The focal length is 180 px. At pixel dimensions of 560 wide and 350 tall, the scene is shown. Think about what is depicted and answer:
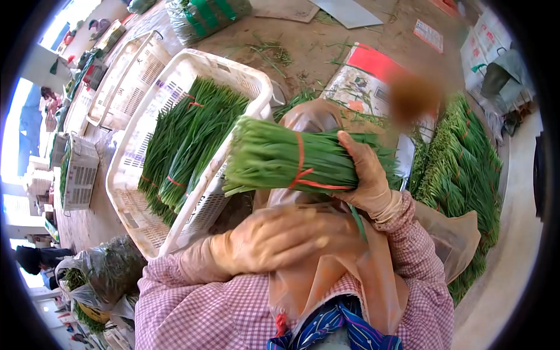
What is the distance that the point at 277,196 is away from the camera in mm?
365

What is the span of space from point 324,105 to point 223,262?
12.92 inches

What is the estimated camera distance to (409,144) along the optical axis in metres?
0.633

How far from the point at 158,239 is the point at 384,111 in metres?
1.105

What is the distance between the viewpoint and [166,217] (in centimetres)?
62.2

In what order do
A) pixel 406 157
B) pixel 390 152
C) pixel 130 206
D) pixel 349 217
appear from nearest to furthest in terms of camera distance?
pixel 349 217, pixel 390 152, pixel 130 206, pixel 406 157

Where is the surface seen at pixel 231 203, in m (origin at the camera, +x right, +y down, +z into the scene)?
(-0.193, 0.118, 0.774)

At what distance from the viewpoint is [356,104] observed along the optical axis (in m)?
0.696

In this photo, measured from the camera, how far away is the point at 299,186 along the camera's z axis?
0.254m

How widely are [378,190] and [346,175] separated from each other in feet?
0.206

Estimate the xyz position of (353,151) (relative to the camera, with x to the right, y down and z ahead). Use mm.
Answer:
(117, -38, 247)

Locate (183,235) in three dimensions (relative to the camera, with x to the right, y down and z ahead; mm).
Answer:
(-300, 192, 511)

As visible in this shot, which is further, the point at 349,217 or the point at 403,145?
the point at 403,145

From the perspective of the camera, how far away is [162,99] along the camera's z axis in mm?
572

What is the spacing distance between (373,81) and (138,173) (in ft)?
3.994

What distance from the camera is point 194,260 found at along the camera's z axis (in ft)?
0.775

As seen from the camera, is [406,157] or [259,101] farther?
[406,157]

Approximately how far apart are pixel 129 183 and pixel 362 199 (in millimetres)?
925

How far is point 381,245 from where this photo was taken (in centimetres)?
21.3

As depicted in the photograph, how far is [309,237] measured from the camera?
209 mm

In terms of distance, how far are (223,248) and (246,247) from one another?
5.3 centimetres

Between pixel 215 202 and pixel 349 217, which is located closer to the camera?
pixel 349 217

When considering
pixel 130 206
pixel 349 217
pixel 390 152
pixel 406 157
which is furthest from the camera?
pixel 406 157
